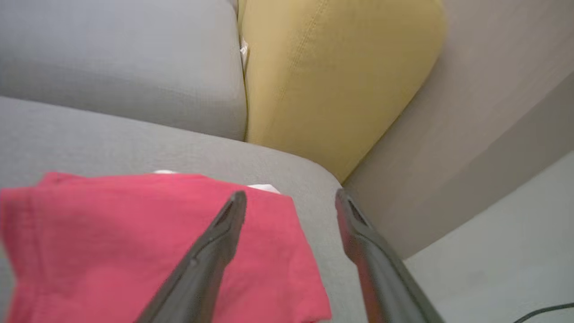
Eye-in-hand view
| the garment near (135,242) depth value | 125 mm |
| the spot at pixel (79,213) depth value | 117 mm |
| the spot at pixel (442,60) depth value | 432 mm |
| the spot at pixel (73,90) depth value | 384 mm |
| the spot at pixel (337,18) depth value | 343 mm |
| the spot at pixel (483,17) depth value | 372 mm |
